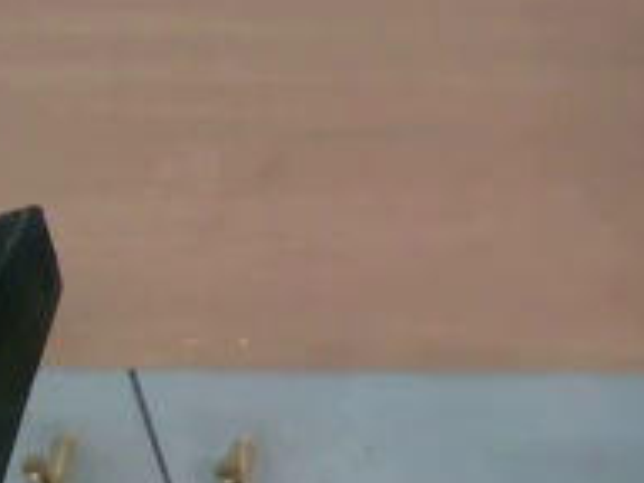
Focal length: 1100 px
i need the depth for the point at (x=387, y=420)
Answer in a sentence.

The point at (x=387, y=420) sits 44.9 cm from the camera.

What's the camera's distance to the point at (x=276, y=447)? Answer in a sentence.

The scene depth at the point at (x=276, y=447) is 47.6 cm.

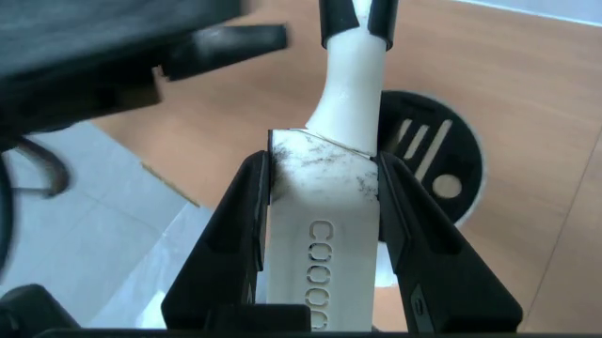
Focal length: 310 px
i need the depth for the blade at (x=324, y=234)
Answer in a sentence.

The blade at (x=324, y=234) sits 13.2 cm from the camera.

What's the camera's distance to the point at (x=81, y=175)? Answer in a sentence.

The scene depth at the point at (x=81, y=175) is 101.9 cm.

